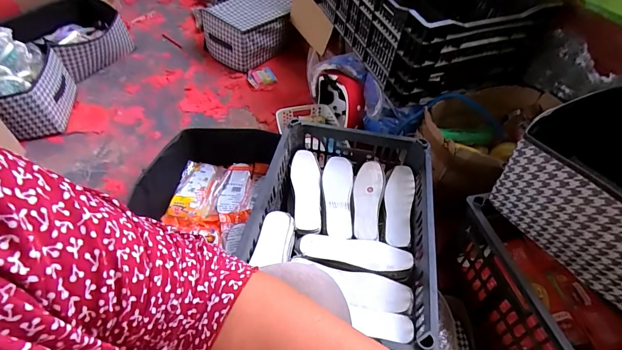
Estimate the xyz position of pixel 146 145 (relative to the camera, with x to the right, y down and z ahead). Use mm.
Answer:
(-579, -103, 1234)

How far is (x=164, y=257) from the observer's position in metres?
0.27

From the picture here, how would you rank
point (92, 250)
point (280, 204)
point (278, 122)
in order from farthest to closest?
point (278, 122) → point (280, 204) → point (92, 250)

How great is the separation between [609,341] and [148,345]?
88.3cm

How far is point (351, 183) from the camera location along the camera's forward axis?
2.762ft

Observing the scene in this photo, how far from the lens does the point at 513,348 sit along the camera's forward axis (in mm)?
685

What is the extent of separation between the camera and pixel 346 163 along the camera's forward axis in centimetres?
87.6

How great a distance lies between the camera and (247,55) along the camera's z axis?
1565 mm

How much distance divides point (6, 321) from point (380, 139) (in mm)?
770

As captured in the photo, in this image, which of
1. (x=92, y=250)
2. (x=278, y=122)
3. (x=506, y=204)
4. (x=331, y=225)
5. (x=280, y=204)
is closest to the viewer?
(x=92, y=250)

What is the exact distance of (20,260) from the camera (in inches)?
6.76

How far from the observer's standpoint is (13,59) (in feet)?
4.18

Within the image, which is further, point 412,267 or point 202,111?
point 202,111

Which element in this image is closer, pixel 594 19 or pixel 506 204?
pixel 506 204

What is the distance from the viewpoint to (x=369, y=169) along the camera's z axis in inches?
34.39

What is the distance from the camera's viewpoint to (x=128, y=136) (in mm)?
1273

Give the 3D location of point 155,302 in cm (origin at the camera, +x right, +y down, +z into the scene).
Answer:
(-11.1, 9.1, 25.0)

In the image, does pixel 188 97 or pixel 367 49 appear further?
pixel 188 97

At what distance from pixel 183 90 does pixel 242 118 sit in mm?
352

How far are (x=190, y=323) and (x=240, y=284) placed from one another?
0.160 feet

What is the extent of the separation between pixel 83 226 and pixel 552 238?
27.09 inches

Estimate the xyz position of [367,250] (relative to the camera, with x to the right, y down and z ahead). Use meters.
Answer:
(0.114, 0.155, 0.712)

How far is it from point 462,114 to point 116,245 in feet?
3.19
